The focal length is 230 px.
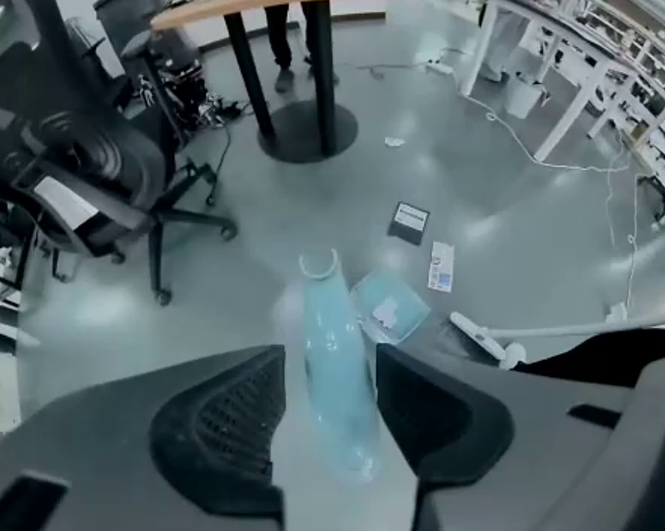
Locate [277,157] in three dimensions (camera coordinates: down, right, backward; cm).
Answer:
(-56.9, -29.5, -110.4)

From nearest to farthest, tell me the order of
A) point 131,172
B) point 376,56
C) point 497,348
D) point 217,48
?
point 131,172
point 497,348
point 376,56
point 217,48

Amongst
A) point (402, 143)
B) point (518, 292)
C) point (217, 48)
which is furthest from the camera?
point (217, 48)

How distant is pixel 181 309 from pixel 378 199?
3.213 feet

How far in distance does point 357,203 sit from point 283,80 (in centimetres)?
123.3

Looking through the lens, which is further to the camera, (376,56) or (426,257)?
(376,56)

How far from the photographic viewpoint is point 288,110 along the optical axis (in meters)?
1.245

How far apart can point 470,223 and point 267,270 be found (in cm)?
91.3

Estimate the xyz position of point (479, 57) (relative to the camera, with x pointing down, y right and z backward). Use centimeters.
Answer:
(-136.5, 99.7, -99.2)

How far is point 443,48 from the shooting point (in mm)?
1635

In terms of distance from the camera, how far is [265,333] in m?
0.819

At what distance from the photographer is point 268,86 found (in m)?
1.384

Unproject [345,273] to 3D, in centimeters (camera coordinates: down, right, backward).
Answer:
(3.0, 4.9, -88.0)

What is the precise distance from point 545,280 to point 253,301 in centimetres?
127.5

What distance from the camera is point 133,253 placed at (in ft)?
3.138

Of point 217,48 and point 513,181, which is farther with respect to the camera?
point 217,48

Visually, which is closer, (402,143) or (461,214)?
(461,214)

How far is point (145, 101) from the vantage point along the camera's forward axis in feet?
3.116

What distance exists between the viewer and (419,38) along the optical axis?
5.693 feet

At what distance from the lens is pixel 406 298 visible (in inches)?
32.42

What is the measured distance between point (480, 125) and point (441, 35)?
204.8cm

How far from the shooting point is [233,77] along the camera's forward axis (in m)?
1.504

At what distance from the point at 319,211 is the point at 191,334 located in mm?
740
